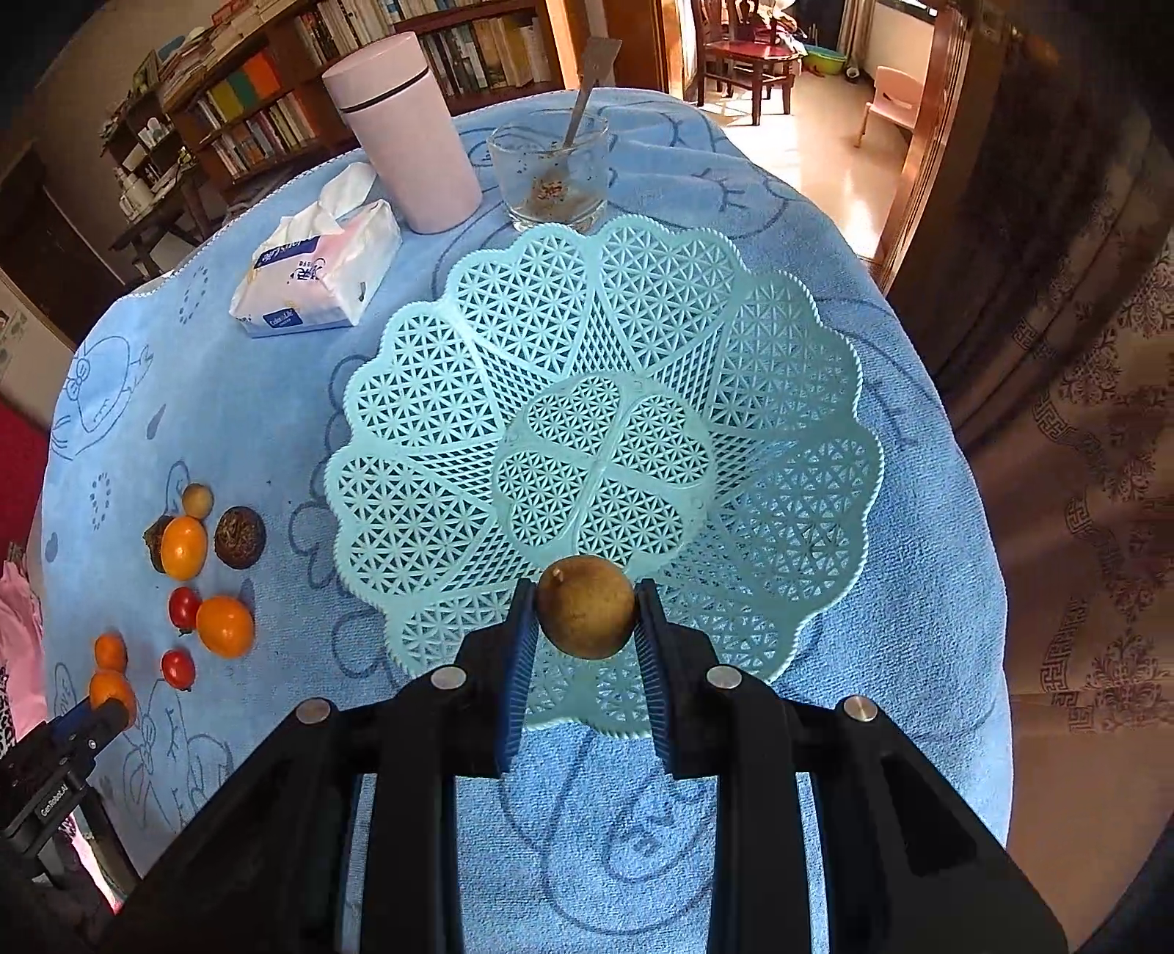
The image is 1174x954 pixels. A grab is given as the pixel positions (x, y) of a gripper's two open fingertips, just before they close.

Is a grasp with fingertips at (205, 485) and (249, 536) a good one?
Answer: No

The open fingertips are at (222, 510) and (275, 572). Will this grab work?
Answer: Yes

